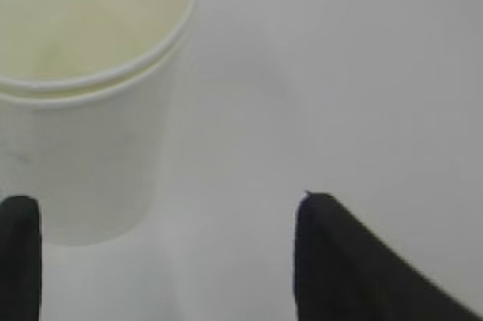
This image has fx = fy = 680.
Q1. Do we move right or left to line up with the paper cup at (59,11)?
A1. left

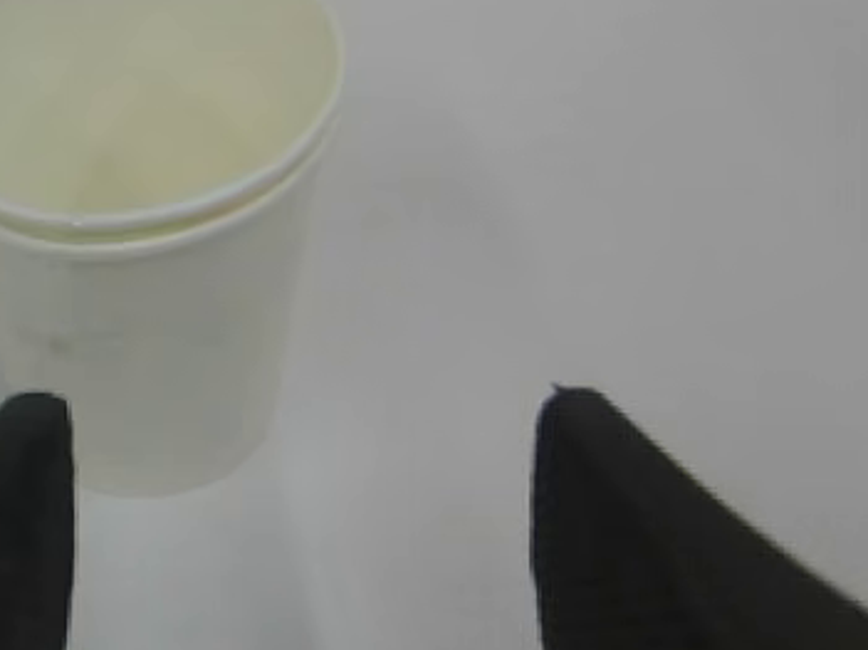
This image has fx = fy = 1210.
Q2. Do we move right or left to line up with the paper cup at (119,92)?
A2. left

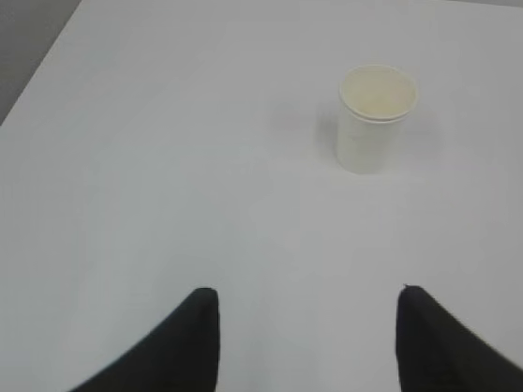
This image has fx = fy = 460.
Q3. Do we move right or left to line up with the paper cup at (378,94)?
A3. right

